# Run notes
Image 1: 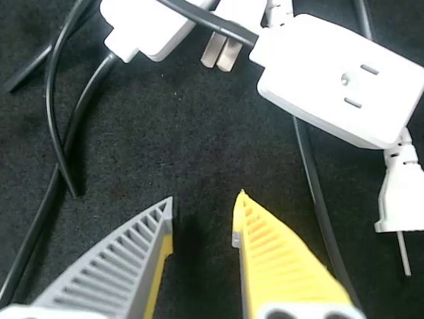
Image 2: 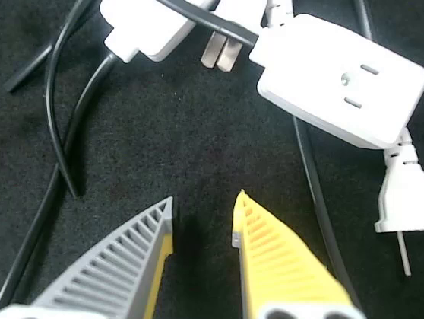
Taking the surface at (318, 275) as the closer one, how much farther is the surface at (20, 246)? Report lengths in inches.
1.9 inches
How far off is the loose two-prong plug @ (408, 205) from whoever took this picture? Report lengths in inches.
5.1 inches
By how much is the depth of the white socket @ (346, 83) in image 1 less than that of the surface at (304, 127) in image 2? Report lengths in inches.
0.8 inches
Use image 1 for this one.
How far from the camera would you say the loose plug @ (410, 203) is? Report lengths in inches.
5.1 inches
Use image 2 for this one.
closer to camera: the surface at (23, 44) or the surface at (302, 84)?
the surface at (302, 84)
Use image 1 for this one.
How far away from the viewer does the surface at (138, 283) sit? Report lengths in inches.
3.4 inches
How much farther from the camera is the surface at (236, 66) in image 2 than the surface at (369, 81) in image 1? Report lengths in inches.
1.0 inches
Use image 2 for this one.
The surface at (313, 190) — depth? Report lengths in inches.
5.5 inches
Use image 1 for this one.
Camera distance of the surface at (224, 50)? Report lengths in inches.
5.2 inches
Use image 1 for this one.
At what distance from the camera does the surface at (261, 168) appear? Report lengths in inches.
5.5 inches
